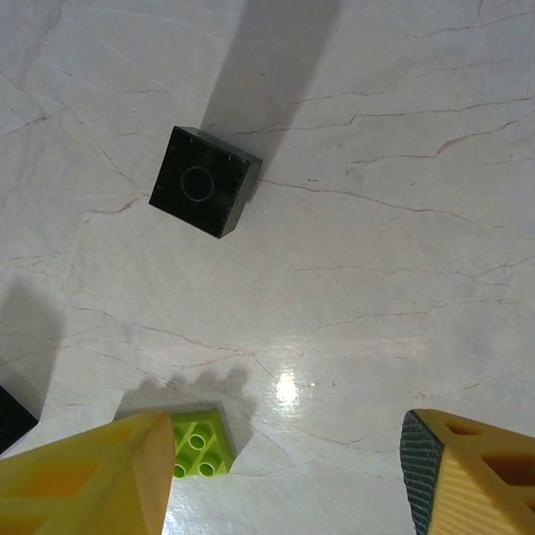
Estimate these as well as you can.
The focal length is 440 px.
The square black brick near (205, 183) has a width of 1.4 inches.
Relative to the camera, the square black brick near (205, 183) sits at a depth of 6.5 inches.
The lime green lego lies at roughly 8.5 inches from the camera.
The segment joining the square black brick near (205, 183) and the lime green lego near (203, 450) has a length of 5.2 inches.
